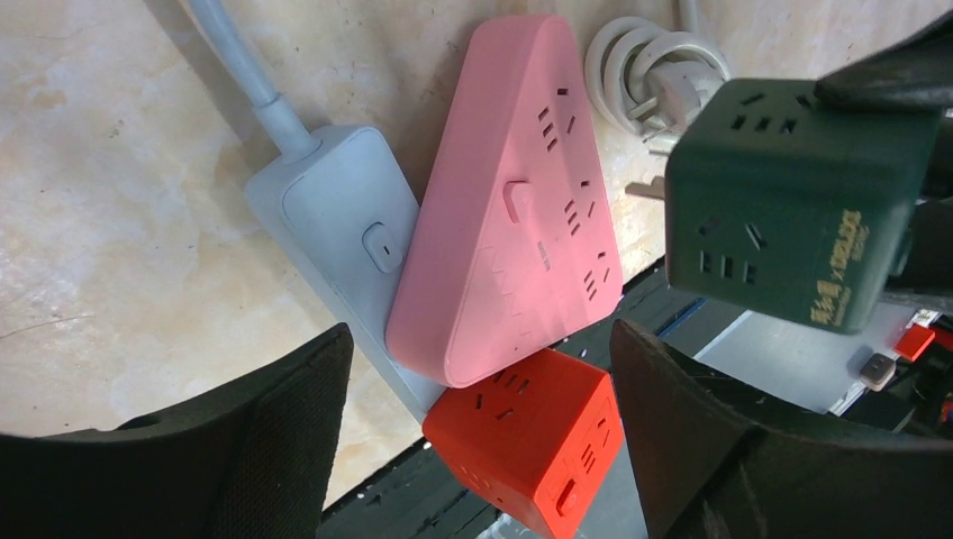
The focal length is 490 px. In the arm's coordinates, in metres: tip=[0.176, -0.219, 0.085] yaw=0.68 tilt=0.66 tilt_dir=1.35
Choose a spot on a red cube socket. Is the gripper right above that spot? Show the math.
Red cube socket: at (524, 435)
Spot straight below the gripper: (460, 310)
Error right in the image ≈ 0.019 m
Error up in the image ≈ -0.056 m
Image right, in the arm's axes = (cos(yaw), sin(yaw)) = (cos(0.68), sin(0.68)) = (0.778, 0.629)
Image up, in the arm's axes = (-sin(yaw), cos(yaw)) = (-0.629, 0.778)
Move = error right × image right + error up × image up = 0.019 × (0.778, 0.629) + (-0.056) × (-0.629, 0.778) = (0.050, -0.032) m
New position = tip + move = (0.176, -0.219) + (0.050, -0.032) = (0.226, -0.251) m
Length of the move = √(0.050² + (-0.032)²) = 0.059 m
Lined up (within 0.02 m)? 0.059 ≥ 0.02, so no
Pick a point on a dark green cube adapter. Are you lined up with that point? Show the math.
Dark green cube adapter: at (796, 176)
Spot straight below the gripper: (460, 310)
Error right in the image ≈ 0.062 m
Error up in the image ≈ 0.051 m
Image right, in the arm's axes = (cos(yaw), sin(yaw)) = (cos(0.68), sin(0.68)) = (0.778, 0.629)
Image up, in the arm's axes = (-sin(yaw), cos(yaw)) = (-0.629, 0.778)
Move = error right × image right + error up × image up = 0.062 × (0.778, 0.629) + 0.051 × (-0.629, 0.778) = (0.016, 0.079) m
New position = tip + move = (0.176, -0.219) + (0.016, 0.079) = (0.192, -0.140) m
Length of the move = √(0.016² + 0.079²) = 0.081 m
Lined up (within 0.02 m)? 0.081 ≥ 0.02, so no
